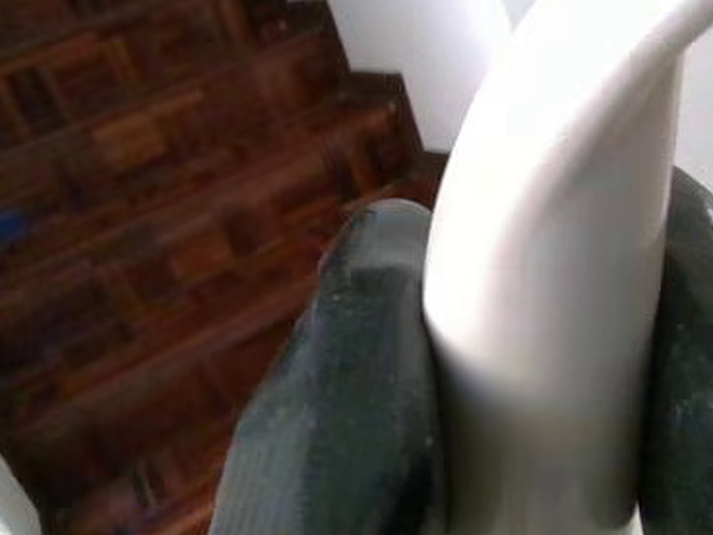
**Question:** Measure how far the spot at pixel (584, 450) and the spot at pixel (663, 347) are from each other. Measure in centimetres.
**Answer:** 1.2 centimetres

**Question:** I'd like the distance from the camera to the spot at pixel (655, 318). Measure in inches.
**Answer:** 2.5 inches

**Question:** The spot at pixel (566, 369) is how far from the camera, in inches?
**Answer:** 2.5 inches

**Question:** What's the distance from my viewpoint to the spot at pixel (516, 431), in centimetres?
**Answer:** 6.8 centimetres

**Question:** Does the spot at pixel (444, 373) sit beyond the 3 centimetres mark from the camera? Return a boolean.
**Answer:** true

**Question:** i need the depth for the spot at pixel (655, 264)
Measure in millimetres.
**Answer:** 62 millimetres

